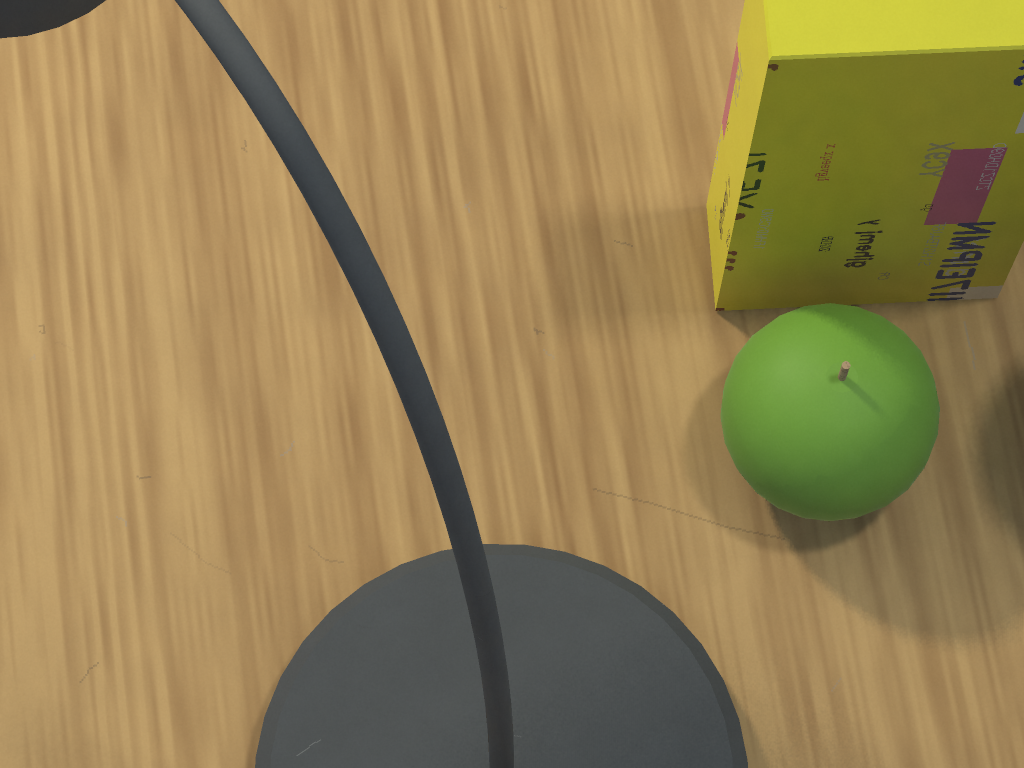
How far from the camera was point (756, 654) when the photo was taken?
870 millimetres

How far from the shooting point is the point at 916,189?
0.827 metres

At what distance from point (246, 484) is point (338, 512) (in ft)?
0.100

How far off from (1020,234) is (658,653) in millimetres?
170

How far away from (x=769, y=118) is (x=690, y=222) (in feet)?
0.481

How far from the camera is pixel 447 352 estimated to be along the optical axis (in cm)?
90.4

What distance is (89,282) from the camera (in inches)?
35.86

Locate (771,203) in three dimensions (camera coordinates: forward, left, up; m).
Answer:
(0.831, -0.077, 0.053)

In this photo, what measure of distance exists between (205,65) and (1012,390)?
0.286 metres

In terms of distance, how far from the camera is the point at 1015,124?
2.587 ft

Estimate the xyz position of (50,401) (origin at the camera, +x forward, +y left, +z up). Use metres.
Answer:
(0.897, 0.147, -0.006)

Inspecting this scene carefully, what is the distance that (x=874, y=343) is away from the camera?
0.844 metres

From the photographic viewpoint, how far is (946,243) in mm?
867

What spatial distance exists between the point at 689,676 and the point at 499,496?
0.285ft

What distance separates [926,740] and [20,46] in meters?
0.374

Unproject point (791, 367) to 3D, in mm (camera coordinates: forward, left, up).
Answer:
(840, -83, 5)

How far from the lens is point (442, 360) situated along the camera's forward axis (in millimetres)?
903

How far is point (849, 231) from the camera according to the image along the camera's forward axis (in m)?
0.854

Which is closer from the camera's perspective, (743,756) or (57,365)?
(743,756)
